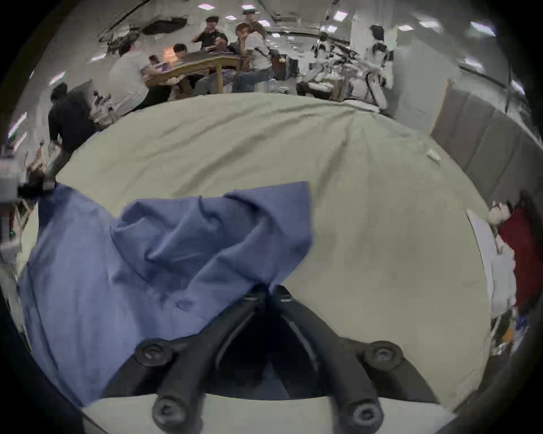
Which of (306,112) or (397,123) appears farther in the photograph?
(397,123)

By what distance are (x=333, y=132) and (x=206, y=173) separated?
0.257 meters

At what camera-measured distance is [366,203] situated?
0.527ft

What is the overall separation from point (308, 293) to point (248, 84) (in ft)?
6.622

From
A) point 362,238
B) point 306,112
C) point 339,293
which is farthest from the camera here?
point 306,112

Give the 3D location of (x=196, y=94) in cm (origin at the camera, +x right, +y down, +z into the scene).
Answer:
(-106.9, -175.7, 169.3)

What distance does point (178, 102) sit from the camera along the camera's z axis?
0.595 meters

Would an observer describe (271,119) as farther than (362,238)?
Yes

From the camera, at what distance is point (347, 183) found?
18.1 cm

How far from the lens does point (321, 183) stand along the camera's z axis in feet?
0.581

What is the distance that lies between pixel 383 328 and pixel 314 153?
227 mm

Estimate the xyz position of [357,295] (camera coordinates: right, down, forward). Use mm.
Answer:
(65, 59, 101)

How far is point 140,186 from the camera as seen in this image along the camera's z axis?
17.4 cm

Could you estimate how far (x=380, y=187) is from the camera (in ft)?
0.591

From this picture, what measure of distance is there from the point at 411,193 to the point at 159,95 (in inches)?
79.28

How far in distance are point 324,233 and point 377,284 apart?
0.211 feet

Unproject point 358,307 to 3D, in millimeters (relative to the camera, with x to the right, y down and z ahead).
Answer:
(64, 66, 95)

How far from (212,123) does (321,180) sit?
0.284 m

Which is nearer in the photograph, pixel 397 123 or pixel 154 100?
pixel 397 123

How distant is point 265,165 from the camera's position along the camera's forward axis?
196mm

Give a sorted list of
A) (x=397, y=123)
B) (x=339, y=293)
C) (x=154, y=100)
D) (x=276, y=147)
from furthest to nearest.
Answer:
(x=154, y=100), (x=397, y=123), (x=276, y=147), (x=339, y=293)

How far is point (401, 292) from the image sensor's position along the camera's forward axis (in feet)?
0.320

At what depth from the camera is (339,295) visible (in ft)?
0.333
